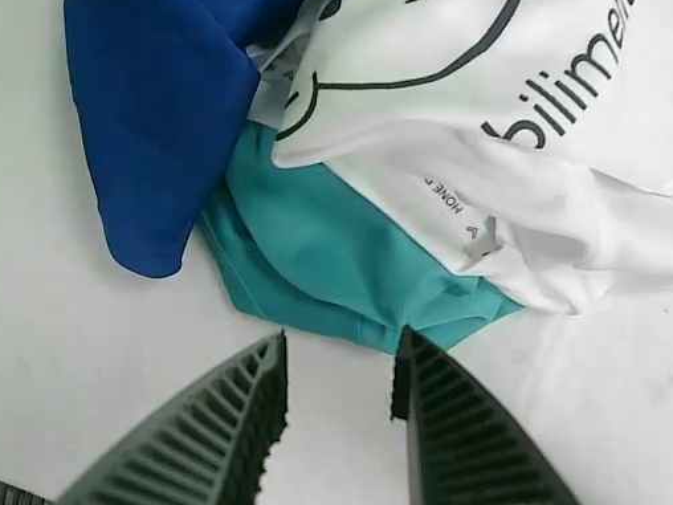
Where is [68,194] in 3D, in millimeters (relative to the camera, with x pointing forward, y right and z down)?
(308, -140, -30)

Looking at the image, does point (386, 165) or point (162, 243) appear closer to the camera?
point (386, 165)

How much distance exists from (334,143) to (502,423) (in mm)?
107

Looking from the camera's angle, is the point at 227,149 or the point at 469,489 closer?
the point at 469,489

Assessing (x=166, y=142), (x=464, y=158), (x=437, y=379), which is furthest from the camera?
(x=166, y=142)

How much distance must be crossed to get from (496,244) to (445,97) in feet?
0.237

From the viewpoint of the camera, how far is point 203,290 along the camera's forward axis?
296mm

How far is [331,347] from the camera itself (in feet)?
0.931

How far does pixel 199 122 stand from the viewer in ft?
0.752

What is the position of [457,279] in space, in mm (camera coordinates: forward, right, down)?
(230, 46, 10)

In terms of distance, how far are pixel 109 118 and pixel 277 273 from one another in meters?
0.095

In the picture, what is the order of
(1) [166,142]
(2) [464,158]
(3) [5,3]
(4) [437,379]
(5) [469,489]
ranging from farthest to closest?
(3) [5,3]
(1) [166,142]
(2) [464,158]
(4) [437,379]
(5) [469,489]

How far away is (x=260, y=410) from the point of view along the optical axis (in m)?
0.106

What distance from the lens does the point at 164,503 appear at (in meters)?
0.083

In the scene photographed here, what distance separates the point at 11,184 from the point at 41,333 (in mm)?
81

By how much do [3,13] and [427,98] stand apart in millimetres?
254

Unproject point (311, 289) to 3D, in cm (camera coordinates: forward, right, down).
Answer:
(25.2, -1.0, 1.6)

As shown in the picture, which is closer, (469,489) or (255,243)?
(469,489)

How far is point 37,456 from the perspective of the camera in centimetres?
32.5

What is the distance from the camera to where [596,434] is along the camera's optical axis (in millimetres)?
261

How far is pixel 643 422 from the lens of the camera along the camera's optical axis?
10.09 inches

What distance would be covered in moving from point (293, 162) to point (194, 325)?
0.139 metres

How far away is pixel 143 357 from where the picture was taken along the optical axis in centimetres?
30.6
